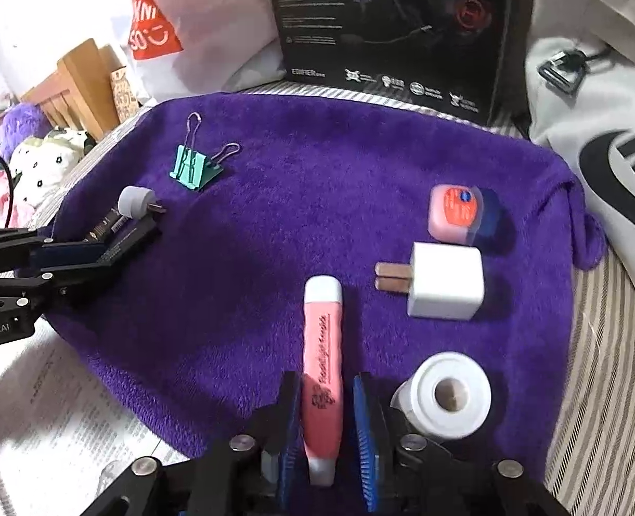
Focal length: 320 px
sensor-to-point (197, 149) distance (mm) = 244
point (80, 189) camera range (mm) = 208
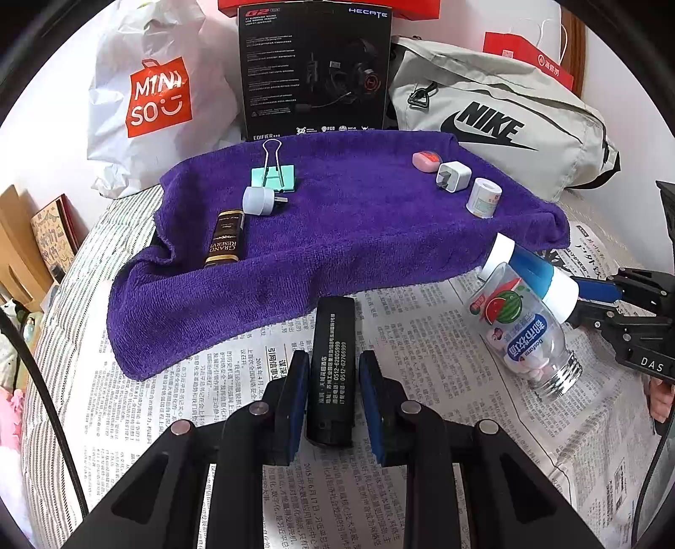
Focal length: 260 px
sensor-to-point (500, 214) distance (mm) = 216
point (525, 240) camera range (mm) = 169
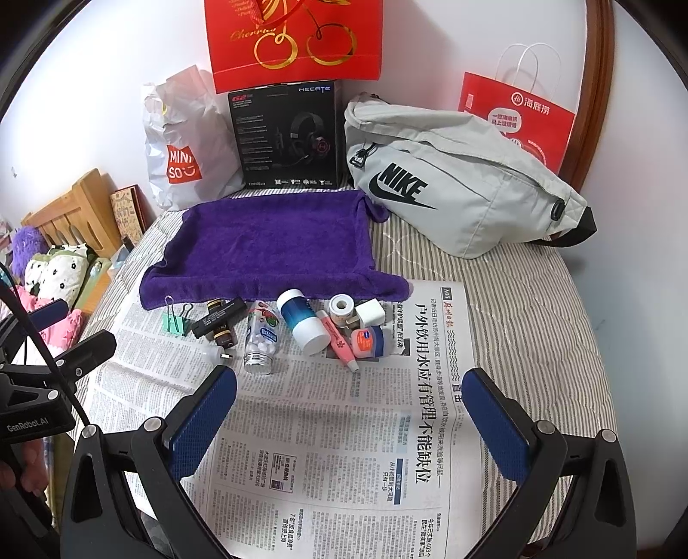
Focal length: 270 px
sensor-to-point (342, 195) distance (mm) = 441
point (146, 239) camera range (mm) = 444
